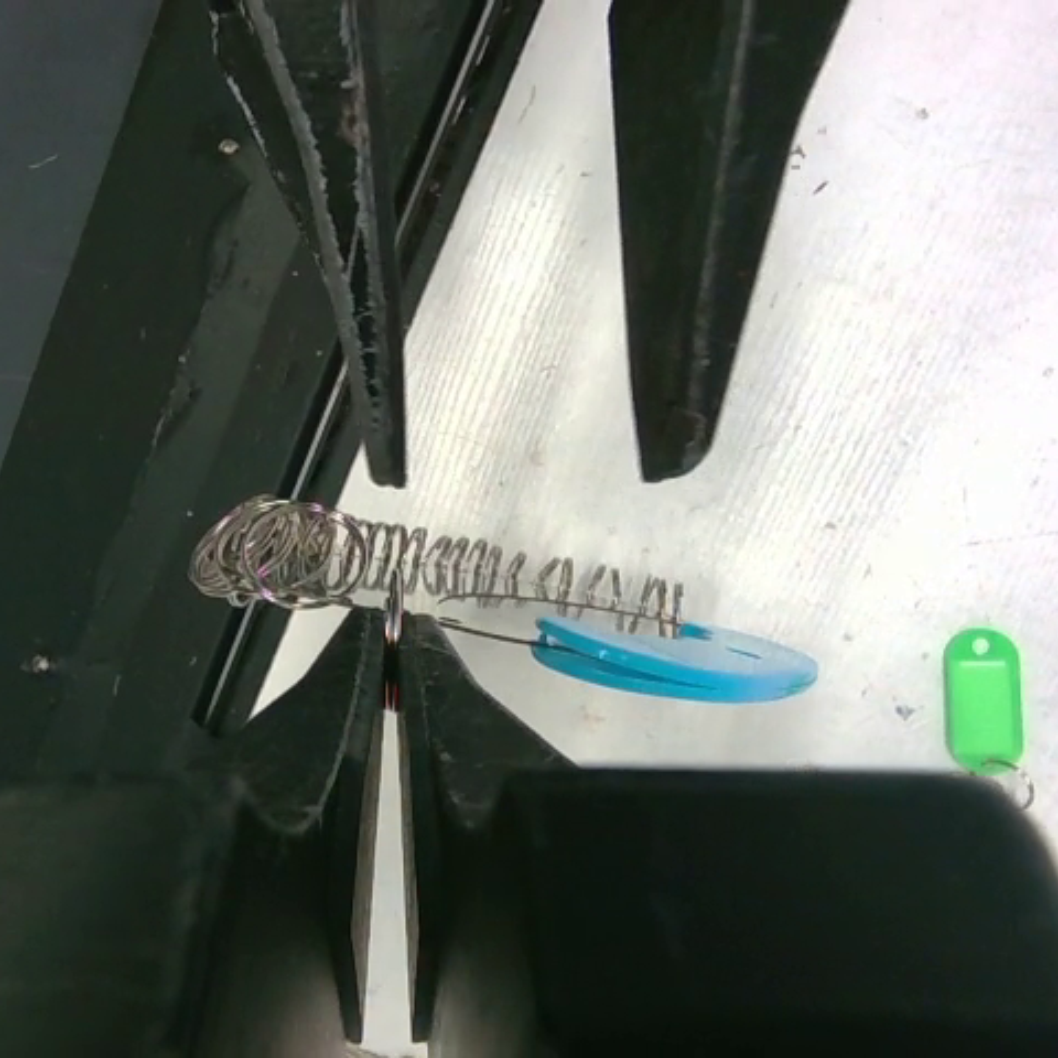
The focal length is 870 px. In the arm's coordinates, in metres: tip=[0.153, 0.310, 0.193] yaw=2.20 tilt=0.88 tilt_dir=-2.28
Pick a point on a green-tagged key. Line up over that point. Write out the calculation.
Green-tagged key: at (981, 660)
Going straight down, the gripper lands at: (531, 566)
Offset right in the image: about 0.153 m
Offset up in the image: about -0.029 m
Image right, in the arm's axes = (cos(yaw), sin(yaw)) = (cos(2.20), sin(2.20)) = (-0.589, 0.808)
Image up, in the arm's axes = (-sin(yaw), cos(yaw)) = (-0.808, -0.589)
Move = offset right * image right + offset up * image up = 0.153 * (-0.589, 0.808) + (-0.029) * (-0.808, -0.589) = (-0.067, 0.141) m
Goal = tip + move = (0.153, 0.310) + (-0.067, 0.141) = (0.086, 0.451) m
Length of the move = sqrt((-0.067)^2 + 0.141^2) = 0.156 m
Lined up already (within 0.02 m)? 0.156 >= 0.02, so no
